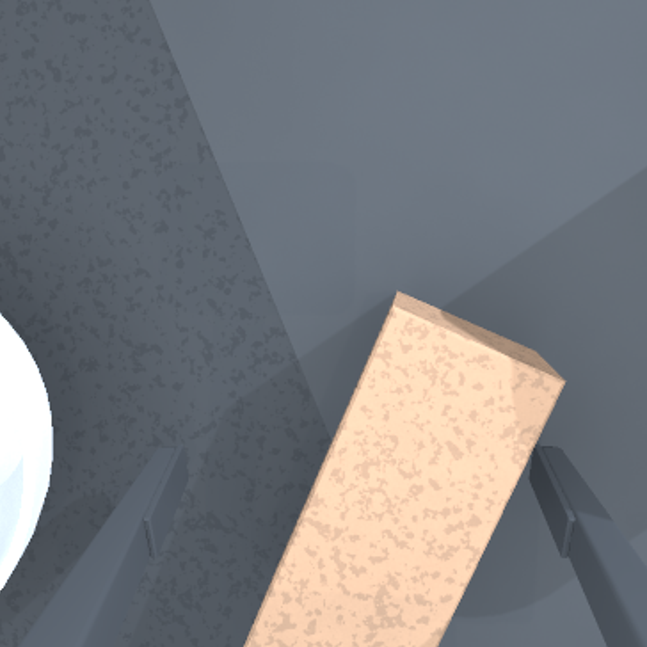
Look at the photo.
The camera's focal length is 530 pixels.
Between the box at (x=402, y=509) and the surface at (x=555, y=425), which is at greater depth? Answer: The surface at (x=555, y=425)
Estimate how far the box at (x=402, y=509) lies from the surface at (x=230, y=425) in the physical scene. Answer: 62 millimeters
How far apart, point to point, are the surface at (x=544, y=335) and the surface at (x=555, y=425)? Answer: 26 millimeters
In the actual world, the surface at (x=283, y=468) is how far from the surface at (x=159, y=383)? Answer: 46 millimeters
Compute the depth of the surface at (x=544, y=335) in camera coordinates. Answer: 146 millimeters
Depth estimate for the surface at (x=317, y=134), please. Answer: 148 millimeters
What depth does the camera see the surface at (x=141, y=399) at? Answer: 172 millimeters
Say the depth of the surface at (x=283, y=468). Answer: 167 millimeters
